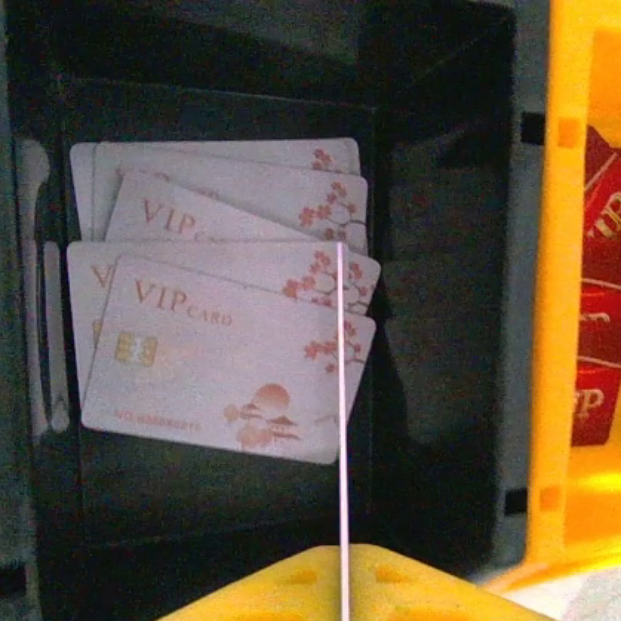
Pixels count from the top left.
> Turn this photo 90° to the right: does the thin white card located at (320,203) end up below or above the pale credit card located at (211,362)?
Below
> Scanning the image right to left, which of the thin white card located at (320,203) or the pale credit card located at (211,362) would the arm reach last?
The pale credit card
